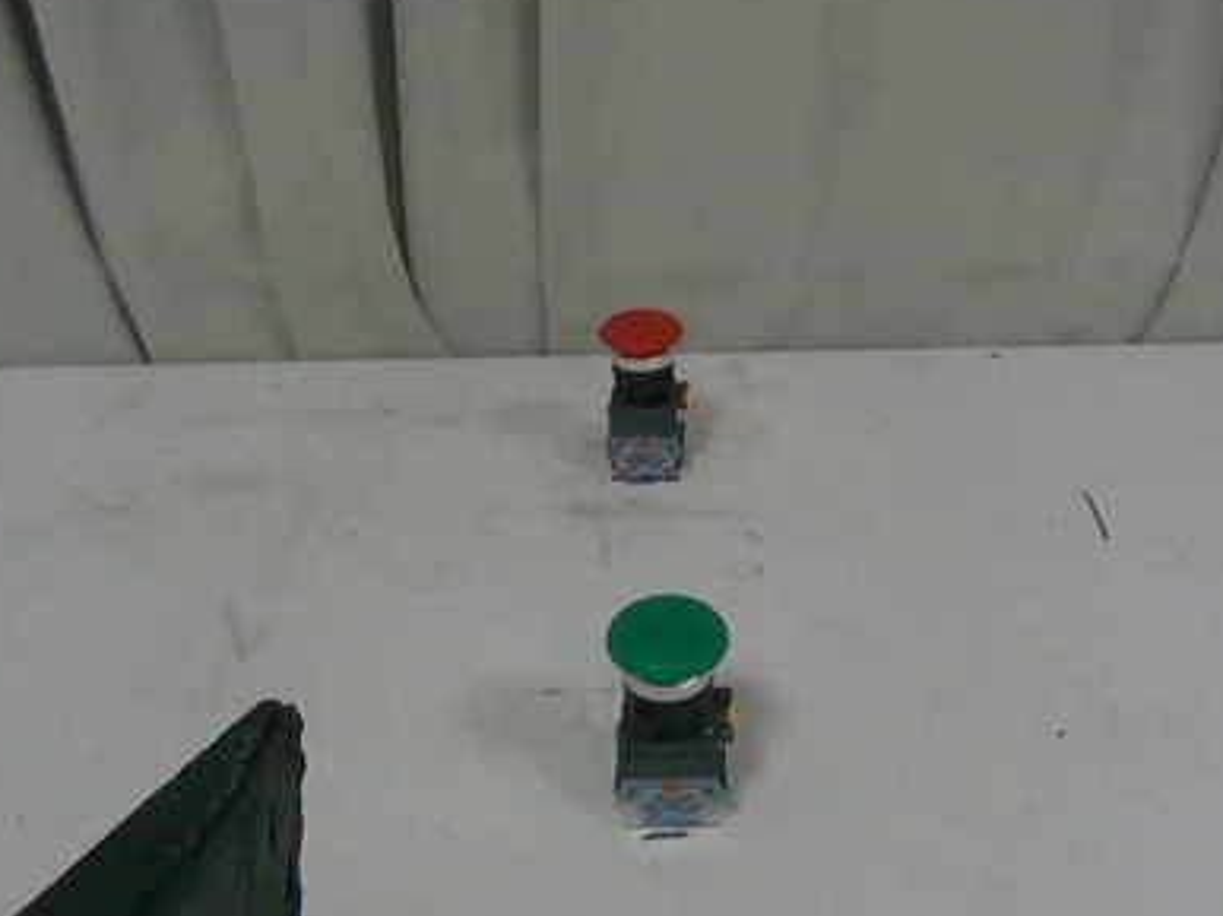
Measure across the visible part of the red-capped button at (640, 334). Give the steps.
Physical span: about 3.8 cm
Opposite edges: (600, 334), (682, 334)
Span in pixels = 682 - 600 = 82 px
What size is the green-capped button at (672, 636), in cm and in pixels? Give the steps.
Physical span: about 3.7 cm
Opposite edges: (615, 665), (717, 614)
Span in pixels = sqrt((717 - 615)^2 + (665 - 614)^2) = 114 px
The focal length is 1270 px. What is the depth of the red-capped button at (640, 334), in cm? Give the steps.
Distance from the camera = focal length * physical span / span in pixels = 1270 * 3.8 / 82 = 58.9 cm
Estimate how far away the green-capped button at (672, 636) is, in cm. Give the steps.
Distance from the camera = focal length * physical span / span in pixels = 1270 * 3.7 / 114 = 41.2 cm
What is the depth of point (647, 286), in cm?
68.5
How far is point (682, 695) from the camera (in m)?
0.386
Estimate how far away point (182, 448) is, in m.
0.646
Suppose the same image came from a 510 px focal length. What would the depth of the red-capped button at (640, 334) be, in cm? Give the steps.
Distance from the camera = focal length * physical span / span in pixels = 510 * 3.8 / 82 = 23.6 cm
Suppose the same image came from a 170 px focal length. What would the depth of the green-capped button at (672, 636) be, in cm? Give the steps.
Distance from the camera = focal length * physical span / span in pixels = 170 * 3.7 / 114 = 5.5 cm
